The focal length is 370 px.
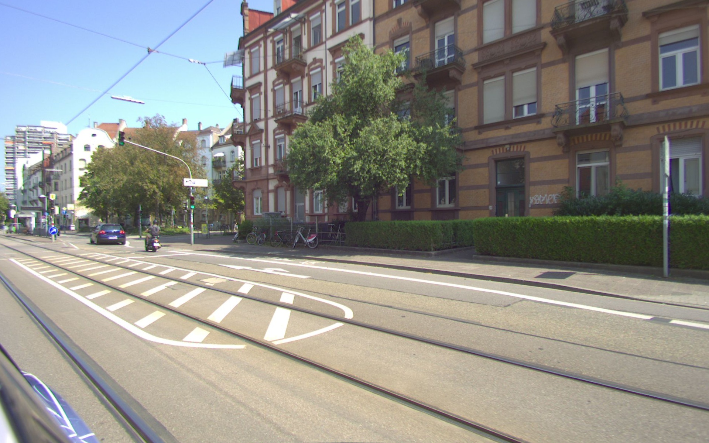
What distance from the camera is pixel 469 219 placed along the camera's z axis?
17338 millimetres

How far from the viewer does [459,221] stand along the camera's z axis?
1505 centimetres

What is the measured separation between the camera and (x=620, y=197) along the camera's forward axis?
11.6 metres

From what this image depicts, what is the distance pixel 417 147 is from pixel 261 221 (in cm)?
1496

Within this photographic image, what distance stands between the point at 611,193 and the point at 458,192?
237 inches

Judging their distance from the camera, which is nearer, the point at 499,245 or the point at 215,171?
the point at 499,245

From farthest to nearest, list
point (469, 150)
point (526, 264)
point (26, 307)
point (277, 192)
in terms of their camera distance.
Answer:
point (277, 192) → point (469, 150) → point (526, 264) → point (26, 307)

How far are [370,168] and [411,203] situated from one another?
1038 cm

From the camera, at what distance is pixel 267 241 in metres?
21.0

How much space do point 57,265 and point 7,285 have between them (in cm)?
610

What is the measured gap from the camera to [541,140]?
1514cm

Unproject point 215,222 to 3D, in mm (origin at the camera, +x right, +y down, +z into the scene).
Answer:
(-25850, 361, 71323)

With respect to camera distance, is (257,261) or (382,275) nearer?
(382,275)

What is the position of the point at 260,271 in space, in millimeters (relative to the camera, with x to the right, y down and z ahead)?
(-2784, 1568, 11648)

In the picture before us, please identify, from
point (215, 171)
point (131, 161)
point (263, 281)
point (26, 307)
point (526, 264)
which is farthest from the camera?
point (215, 171)

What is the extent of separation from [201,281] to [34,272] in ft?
25.9

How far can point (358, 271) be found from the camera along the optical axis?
11.2 m

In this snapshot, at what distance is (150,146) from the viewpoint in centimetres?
3945

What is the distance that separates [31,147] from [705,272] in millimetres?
26147

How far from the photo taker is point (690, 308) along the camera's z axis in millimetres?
6093

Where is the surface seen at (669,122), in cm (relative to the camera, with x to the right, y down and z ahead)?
(1082, -322, 1244)

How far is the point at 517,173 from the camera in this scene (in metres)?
16.1

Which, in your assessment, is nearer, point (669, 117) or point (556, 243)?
point (556, 243)
